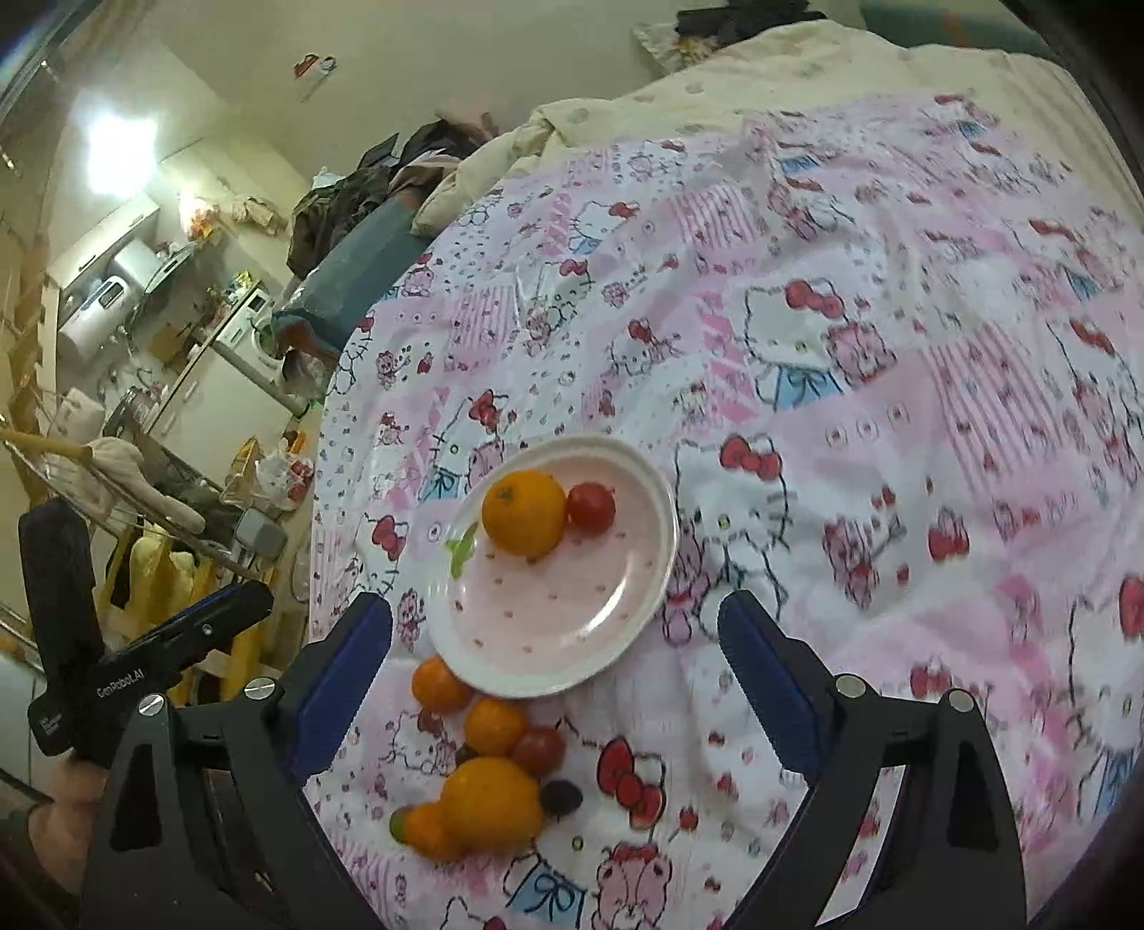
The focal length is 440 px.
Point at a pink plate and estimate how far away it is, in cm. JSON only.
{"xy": [518, 627], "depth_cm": 30.0}
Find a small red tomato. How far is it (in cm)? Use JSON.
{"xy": [590, 501], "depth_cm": 30.0}
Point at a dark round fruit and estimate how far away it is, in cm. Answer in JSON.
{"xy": [562, 799], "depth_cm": 20.4}
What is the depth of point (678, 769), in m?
0.188
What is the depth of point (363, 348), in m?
0.541
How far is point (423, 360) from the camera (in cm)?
53.5
